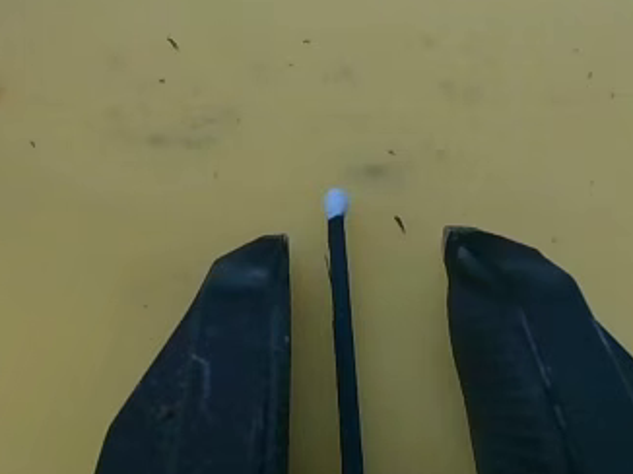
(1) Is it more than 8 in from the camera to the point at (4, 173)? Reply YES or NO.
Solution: NO.
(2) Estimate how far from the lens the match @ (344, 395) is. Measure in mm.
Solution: 95 mm.
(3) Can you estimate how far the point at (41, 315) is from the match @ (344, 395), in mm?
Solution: 40 mm.
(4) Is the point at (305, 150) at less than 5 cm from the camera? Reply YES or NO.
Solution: NO.
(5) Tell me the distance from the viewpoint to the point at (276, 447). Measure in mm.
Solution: 67 mm.
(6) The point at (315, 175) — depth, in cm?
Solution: 11.7 cm.
